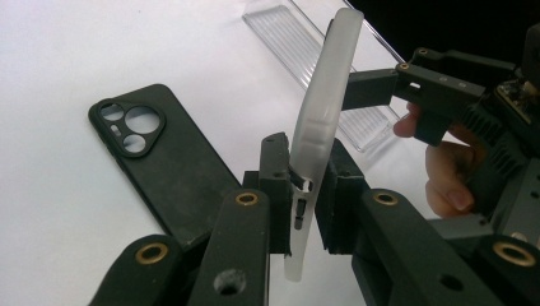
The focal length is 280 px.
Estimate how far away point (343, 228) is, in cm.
8.3
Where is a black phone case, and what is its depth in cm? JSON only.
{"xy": [182, 179], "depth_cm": 24.0}
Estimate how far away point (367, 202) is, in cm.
7.0
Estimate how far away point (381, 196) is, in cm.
7.3
